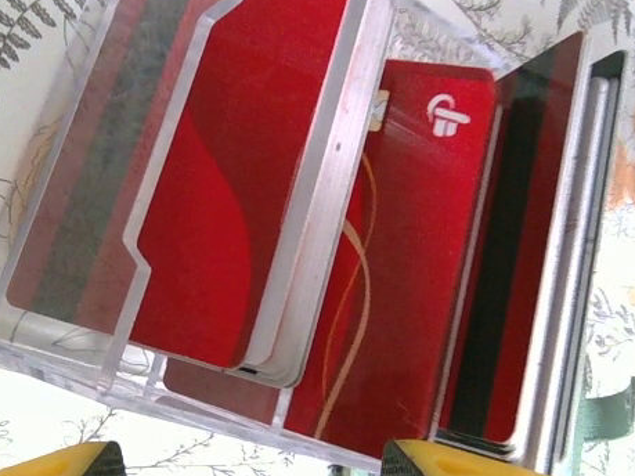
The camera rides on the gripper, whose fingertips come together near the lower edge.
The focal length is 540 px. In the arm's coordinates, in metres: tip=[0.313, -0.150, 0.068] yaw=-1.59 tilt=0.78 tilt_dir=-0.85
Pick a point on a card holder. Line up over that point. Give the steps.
Card holder: pixel (191, 198)
Going straight down, the gripper lands at: (128, 410)
Error right in the picture ≈ -0.003 m
Error up in the picture ≈ 0.049 m
Picture right, in the arm's axes = (cos(yaw), sin(yaw)) = (cos(-1.59), sin(-1.59)) = (-0.019, -1.000)
Picture up, in the arm's axes = (-sin(yaw), cos(yaw)) = (1.000, -0.019)
Move = error right × picture right + error up × picture up = -0.003 × (-0.019, -1.000) + 0.049 × (1.000, -0.019) = (0.049, 0.002) m
Target = tip + move = (0.313, -0.150) + (0.049, 0.002) = (0.362, -0.148) m
Distance to move = √(0.049² + 0.002²) = 0.049 m
Lined up before moving (within 0.02 m)? 0.049 ≥ 0.02, so no
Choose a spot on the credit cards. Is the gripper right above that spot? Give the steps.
Credit cards: pixel (240, 170)
Going straight down, the gripper lands at: (128, 410)
Error right in the picture ≈ 0.004 m
Error up in the picture ≈ 0.054 m
Picture right, in the arm's axes = (cos(yaw), sin(yaw)) = (cos(-1.59), sin(-1.59)) = (-0.019, -1.000)
Picture up, in the arm's axes = (-sin(yaw), cos(yaw)) = (1.000, -0.019)
Move = error right × picture right + error up × picture up = 0.004 × (-0.019, -1.000) + 0.054 × (1.000, -0.019) = (0.054, -0.005) m
Target = tip + move = (0.313, -0.150) + (0.054, -0.005) = (0.367, -0.155) m
Distance to move = √(0.054² + (-0.005)²) = 0.054 m
Lined up (within 0.02 m)? 0.054 ≥ 0.02, so no
